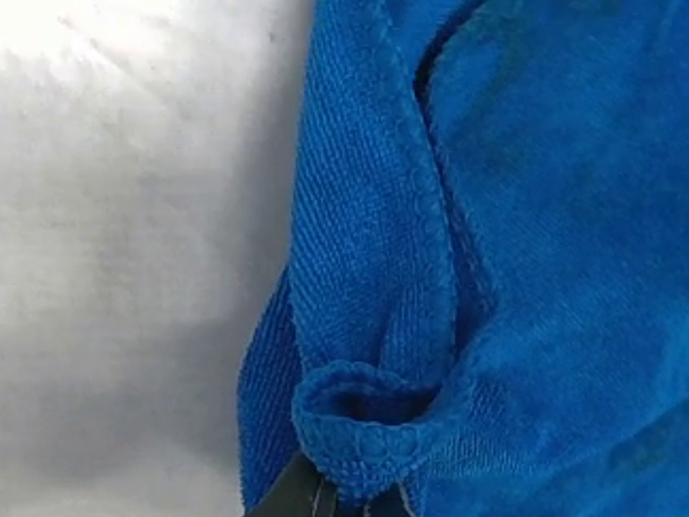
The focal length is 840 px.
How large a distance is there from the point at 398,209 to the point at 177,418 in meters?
0.067

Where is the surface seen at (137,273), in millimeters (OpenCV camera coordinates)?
(-43, 3, 175)

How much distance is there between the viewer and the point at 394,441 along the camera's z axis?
0.130 m

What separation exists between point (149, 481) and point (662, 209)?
0.151 meters

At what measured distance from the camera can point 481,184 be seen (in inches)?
8.01

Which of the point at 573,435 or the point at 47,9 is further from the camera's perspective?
the point at 573,435

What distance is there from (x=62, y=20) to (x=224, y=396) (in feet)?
0.273

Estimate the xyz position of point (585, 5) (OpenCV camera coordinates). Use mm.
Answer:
(58, -61, 208)

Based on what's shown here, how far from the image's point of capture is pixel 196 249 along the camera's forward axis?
0.180m

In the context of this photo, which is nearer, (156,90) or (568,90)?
(156,90)

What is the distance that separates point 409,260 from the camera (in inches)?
6.71

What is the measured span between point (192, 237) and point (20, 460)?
58mm

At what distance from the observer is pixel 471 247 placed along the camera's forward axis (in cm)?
19.2

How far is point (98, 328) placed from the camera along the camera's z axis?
174 millimetres

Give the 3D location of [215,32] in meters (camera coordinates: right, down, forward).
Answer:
(-0.025, -0.044, 0.174)

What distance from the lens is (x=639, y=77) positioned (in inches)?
8.64

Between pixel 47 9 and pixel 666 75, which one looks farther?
pixel 666 75

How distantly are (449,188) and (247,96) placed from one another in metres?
0.049

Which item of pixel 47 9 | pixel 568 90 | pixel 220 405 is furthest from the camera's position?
pixel 568 90

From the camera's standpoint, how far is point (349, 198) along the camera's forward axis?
16.9 cm

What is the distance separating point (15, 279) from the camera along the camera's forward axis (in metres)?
0.165

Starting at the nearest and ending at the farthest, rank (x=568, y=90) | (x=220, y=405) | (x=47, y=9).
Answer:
(x=47, y=9), (x=220, y=405), (x=568, y=90)

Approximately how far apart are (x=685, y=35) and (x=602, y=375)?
0.303 ft
